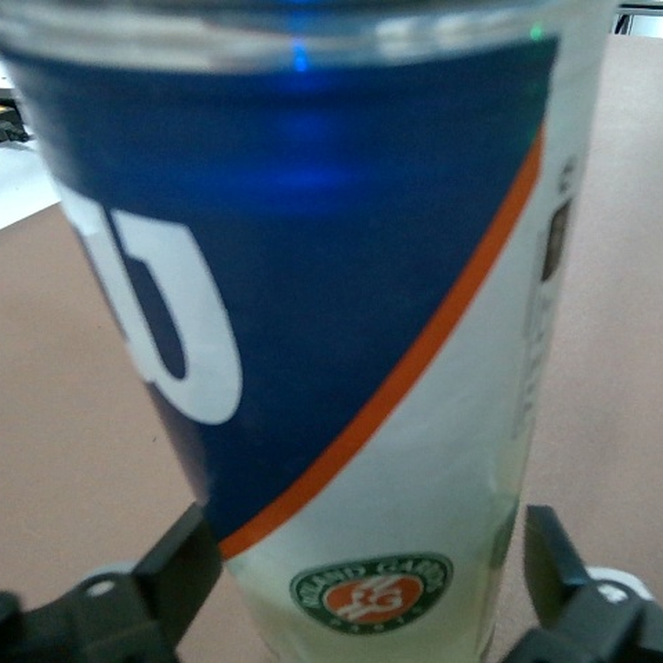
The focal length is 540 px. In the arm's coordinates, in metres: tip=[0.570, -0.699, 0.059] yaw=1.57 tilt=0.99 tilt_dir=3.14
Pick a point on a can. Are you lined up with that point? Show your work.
Can: pixel (376, 346)
Spot straight below the gripper: (384, 631)
Offset right in the picture ≈ 0.007 m
Offset up in the picture ≈ -0.024 m (measured parallel to the ground, though from here the point appears above the landing spot)
Picture right, in the arm's axes = (cos(yaw), sin(yaw)) = (cos(1.57), sin(1.57)) = (0.001, 1.000)
Picture up, in the arm's axes = (-sin(yaw), cos(yaw)) = (-1.000, 0.001)
Move = offset right * picture right + offset up * picture up = 0.007 * (0.001, 1.000) + (-0.024) * (-1.000, 0.001) = (0.024, 0.007) m
Goal = tip + move = (0.570, -0.699) + (0.024, 0.007) = (0.594, -0.692) m
Length of the move = sqrt(0.024^2 + 0.007^2) = 0.025 m
Lined up (within 0.02 m)? 0.025 >= 0.02, so no
